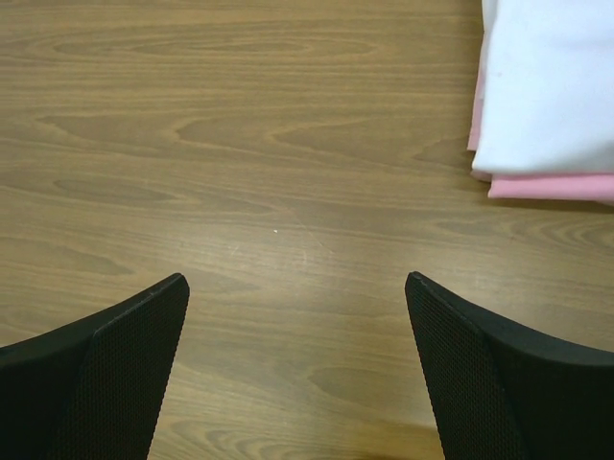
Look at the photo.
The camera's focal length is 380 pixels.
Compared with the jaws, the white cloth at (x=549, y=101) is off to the right.
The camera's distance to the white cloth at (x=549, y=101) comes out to 26.2 cm.
